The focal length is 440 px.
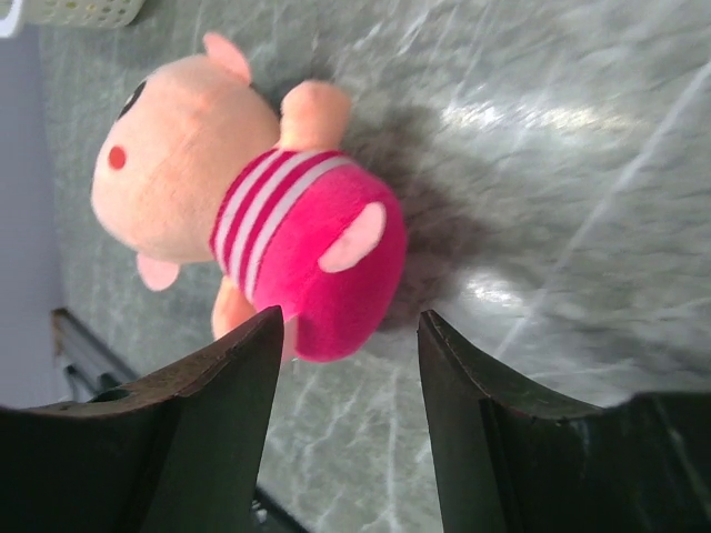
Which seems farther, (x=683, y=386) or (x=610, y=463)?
(x=683, y=386)

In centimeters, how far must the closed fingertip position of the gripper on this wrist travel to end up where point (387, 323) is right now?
8.0

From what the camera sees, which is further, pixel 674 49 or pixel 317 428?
pixel 317 428

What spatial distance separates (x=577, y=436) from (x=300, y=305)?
0.133 m

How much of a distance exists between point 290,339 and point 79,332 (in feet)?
1.821

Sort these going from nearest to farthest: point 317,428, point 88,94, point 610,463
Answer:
point 610,463, point 317,428, point 88,94

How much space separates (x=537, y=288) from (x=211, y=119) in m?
0.152

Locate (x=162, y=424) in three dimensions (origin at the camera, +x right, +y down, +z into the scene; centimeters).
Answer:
(-3.0, 2.4, 6.4)

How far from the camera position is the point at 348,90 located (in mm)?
222

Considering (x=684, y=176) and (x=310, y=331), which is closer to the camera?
(x=684, y=176)

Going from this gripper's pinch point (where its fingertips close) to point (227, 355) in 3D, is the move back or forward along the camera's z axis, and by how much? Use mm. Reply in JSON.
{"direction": "back", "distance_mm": 50}

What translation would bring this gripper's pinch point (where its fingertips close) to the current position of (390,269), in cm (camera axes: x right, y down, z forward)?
(1.6, -1.6, 2.5)

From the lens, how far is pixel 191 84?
0.189 metres

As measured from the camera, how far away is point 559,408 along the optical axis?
0.220 ft

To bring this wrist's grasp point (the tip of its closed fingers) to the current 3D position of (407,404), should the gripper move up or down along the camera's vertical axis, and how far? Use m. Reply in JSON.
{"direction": "down", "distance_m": 0.054}

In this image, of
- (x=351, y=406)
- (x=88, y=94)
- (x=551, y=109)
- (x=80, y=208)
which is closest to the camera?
(x=551, y=109)

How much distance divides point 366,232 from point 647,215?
0.095m

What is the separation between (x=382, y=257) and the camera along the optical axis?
0.166 m

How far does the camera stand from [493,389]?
0.263ft

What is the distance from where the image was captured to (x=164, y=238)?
19.9cm

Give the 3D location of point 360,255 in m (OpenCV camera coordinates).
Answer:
(-0.001, -0.003, 0.158)

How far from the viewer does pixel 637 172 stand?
0.145 metres

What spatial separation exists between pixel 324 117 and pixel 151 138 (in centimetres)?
7.6

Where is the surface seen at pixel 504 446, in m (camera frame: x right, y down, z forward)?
(0.018, 0.024, 0.056)

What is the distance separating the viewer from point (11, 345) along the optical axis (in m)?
0.616

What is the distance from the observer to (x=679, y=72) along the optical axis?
0.441 feet

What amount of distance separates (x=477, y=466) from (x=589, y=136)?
0.425ft
